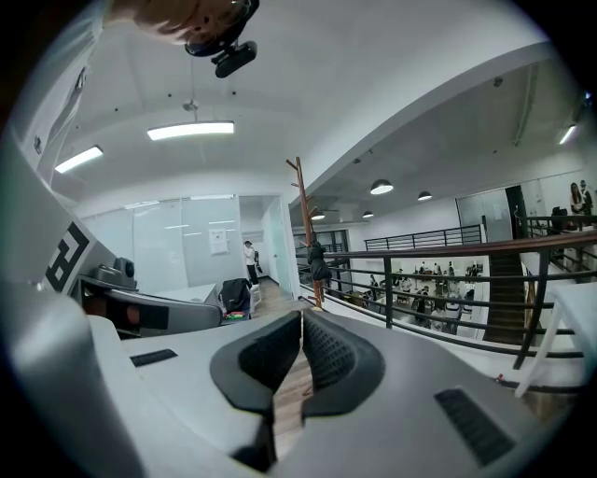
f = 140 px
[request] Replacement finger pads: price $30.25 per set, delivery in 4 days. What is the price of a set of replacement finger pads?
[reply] A set of replacement finger pads costs $30.25.
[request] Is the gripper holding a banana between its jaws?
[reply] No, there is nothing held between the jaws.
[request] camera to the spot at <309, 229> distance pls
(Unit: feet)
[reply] 2.8 ft
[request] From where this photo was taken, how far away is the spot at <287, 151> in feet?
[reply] 10.0 ft
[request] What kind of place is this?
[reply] It looks like an indoor office on an upper level, overlooking a lower floor with people and desks.
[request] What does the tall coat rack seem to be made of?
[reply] Brown wood
